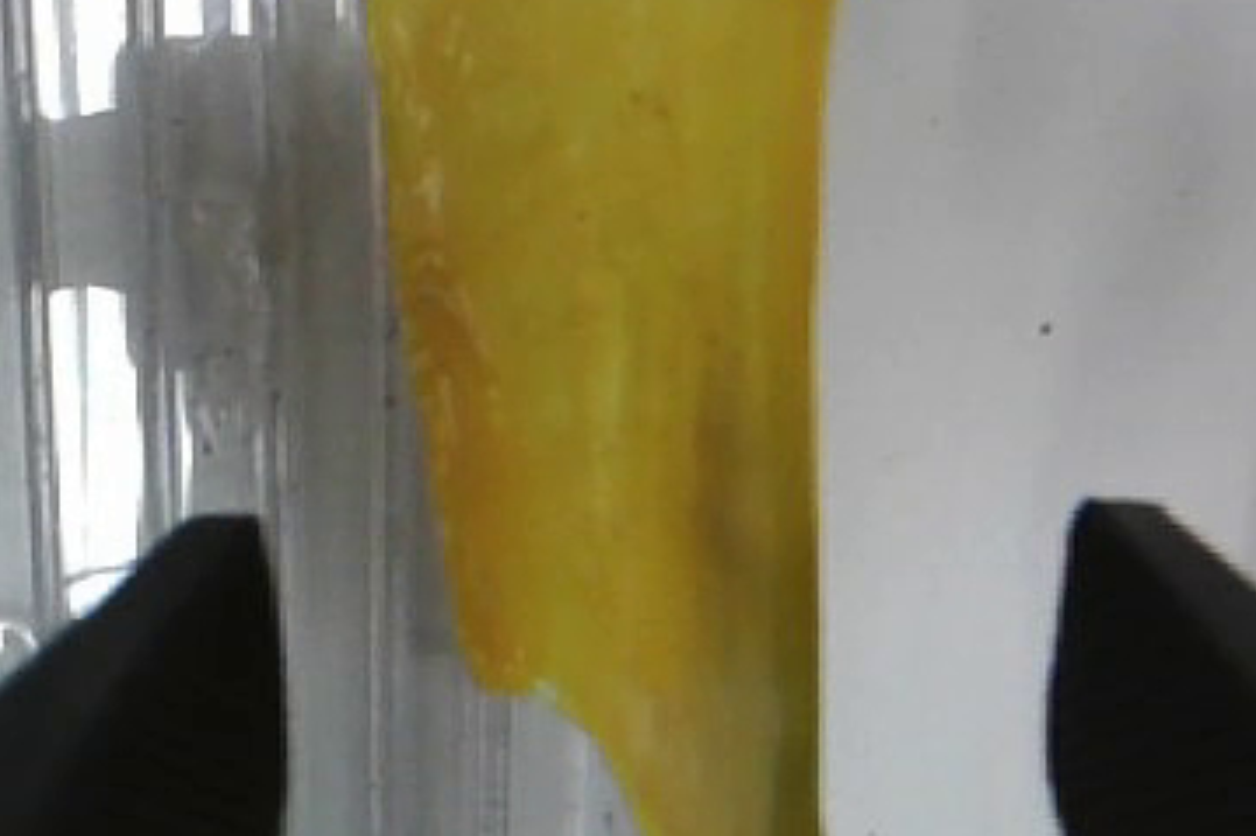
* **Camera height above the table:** 0.17 m.
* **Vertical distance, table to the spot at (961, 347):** 0.00 m.
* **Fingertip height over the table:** 0.06 m.
